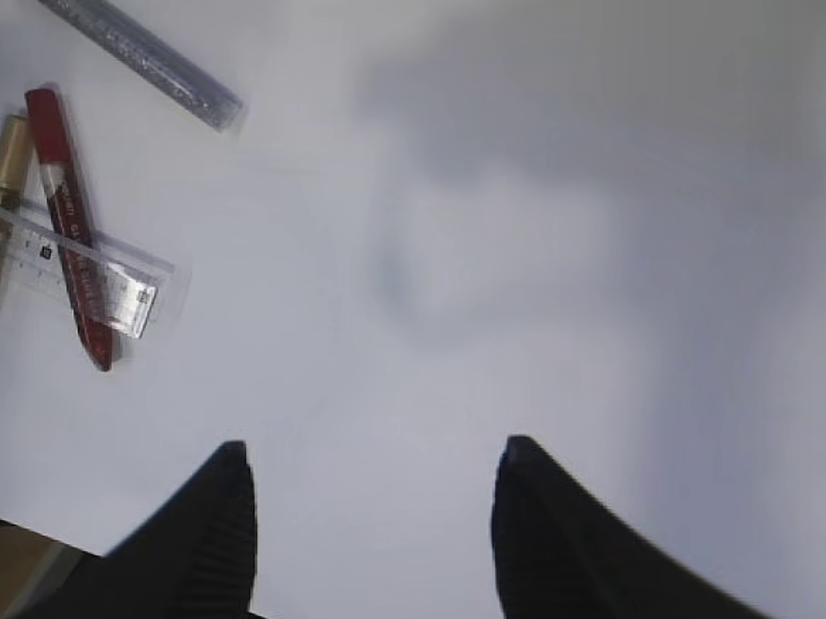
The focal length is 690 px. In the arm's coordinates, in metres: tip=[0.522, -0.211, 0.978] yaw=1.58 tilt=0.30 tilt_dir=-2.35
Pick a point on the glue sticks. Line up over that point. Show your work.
Glue sticks: pixel (70, 218)
Spot straight below the gripper: (454, 281)
Gap right in the image ≈ -0.174 m
Gap up in the image ≈ 0.026 m
Image right, in the arm's axes = (cos(yaw), sin(yaw)) = (cos(1.58), sin(1.58)) = (-0.009, 1.000)
Image up, in the arm's axes = (-sin(yaw), cos(yaw)) = (-1.000, -0.009)
Move = gap right * image right + gap up * image up = -0.174 * (-0.009, 1.000) + 0.026 * (-1.000, -0.009) = (-0.024, -0.174) m
New position = tip + move = (0.522, -0.211) + (-0.024, -0.174) = (0.498, -0.385) m
Distance to move = sqrt((-0.024)^2 + (-0.174)^2) = 0.176 m
Lined up before the move (within 0.02 m)? 0.176 >= 0.02, so no
